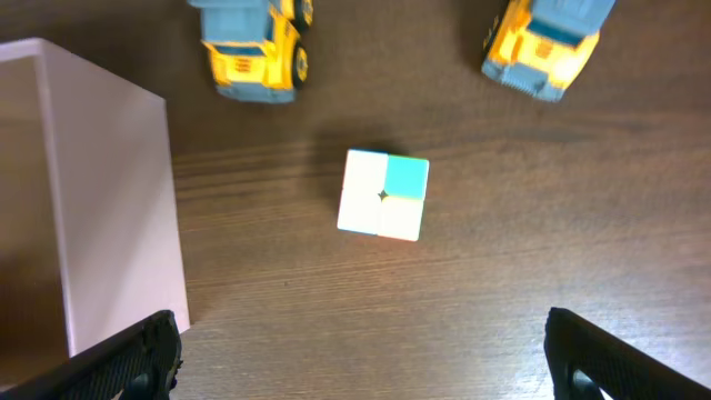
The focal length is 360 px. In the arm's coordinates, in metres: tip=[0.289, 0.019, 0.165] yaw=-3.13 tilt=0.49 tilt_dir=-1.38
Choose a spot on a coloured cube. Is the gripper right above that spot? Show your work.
Coloured cube: pixel (386, 178)
Where the gripper would land: (375, 259)
Error right in the image ≈ 0.008 m
Error up in the image ≈ 0.055 m
Image right, in the arm's axes = (cos(yaw), sin(yaw)) = (cos(-3.13), sin(-3.13)) = (-1.000, -0.012)
Image up, in the arm's axes = (-sin(yaw), cos(yaw)) = (0.012, -1.000)
Move = error right × image right + error up × image up = 0.008 × (-1.000, -0.012) + 0.055 × (0.012, -1.000) = (-0.007, -0.055) m
New position = tip + move = (0.289, 0.019) + (-0.007, -0.055) = (0.282, -0.036) m
Length of the move = √((-0.007)² + (-0.055)²) = 0.055 m
Lined up (within 0.02 m)? 0.055 ≥ 0.02, so no
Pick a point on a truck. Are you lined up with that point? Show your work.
Truck: pixel (252, 28)
Where the gripper would land: (375, 259)
Error right in the image ≈ -0.072 m
Error up in the image ≈ 0.143 m
Image right, in the arm's axes = (cos(yaw), sin(yaw)) = (cos(-3.13), sin(-3.13)) = (-1.000, -0.012)
Image up, in the arm's axes = (-sin(yaw), cos(yaw)) = (0.012, -1.000)
Move = error right × image right + error up × image up = -0.072 × (-1.000, -0.012) + 0.143 × (0.012, -1.000) = (0.074, -0.142) m
New position = tip + move = (0.289, 0.019) + (0.074, -0.142) = (0.363, -0.123) m
Length of the move = √(0.074² + (-0.142)²) = 0.160 m
Lined up (within 0.02 m)? 0.160 ≥ 0.02, so no
